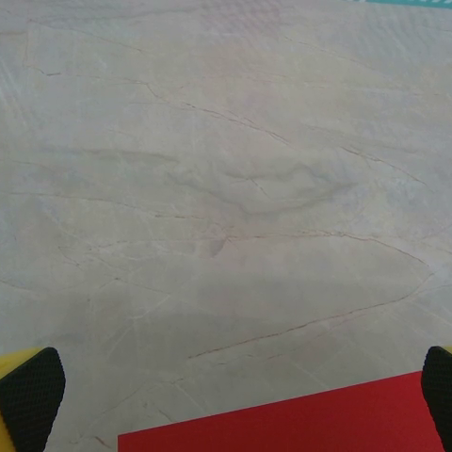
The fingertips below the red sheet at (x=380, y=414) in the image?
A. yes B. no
B
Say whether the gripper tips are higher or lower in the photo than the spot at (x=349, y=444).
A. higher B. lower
A
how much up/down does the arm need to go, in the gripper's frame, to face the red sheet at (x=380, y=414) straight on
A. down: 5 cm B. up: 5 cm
A
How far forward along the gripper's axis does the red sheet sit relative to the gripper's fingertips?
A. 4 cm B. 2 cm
B
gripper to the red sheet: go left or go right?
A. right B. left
A
